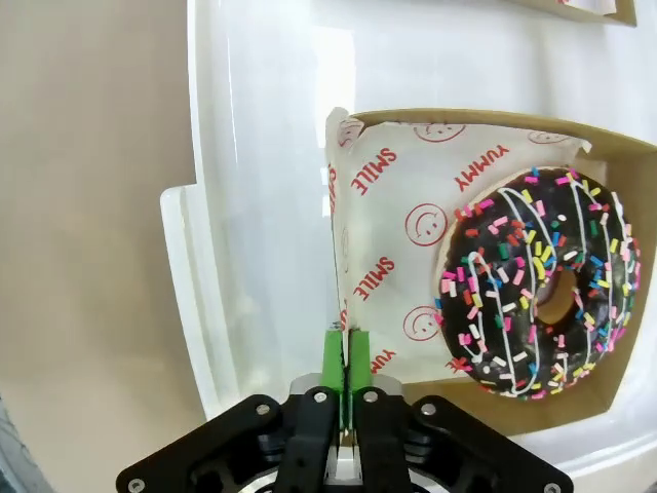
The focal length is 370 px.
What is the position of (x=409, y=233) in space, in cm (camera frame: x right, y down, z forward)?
(3.2, -0.9, 15.1)

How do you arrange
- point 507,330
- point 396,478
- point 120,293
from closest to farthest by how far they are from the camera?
1. point 396,478
2. point 507,330
3. point 120,293

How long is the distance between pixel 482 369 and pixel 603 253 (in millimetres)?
65

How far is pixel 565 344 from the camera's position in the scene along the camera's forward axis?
0.403 ft

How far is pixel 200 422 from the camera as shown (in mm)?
197

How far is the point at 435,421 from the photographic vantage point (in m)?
0.092

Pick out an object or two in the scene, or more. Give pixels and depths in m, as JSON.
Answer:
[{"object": "paper liner", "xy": [390, 226], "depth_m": 0.150}]

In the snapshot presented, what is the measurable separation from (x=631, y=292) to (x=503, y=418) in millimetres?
81

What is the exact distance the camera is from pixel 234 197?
0.492 feet

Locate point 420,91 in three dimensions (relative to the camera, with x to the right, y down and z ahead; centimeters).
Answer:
(3.6, -6.5, 13.7)

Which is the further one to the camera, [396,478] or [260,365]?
[260,365]

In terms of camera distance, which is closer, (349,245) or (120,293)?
(349,245)

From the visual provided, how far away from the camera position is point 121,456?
216 mm

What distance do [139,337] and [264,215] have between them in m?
0.105

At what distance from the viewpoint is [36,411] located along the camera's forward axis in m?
0.216

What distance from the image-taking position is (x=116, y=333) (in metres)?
0.186

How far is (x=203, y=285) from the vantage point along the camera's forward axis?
145 millimetres

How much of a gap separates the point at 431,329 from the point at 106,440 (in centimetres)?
23.7
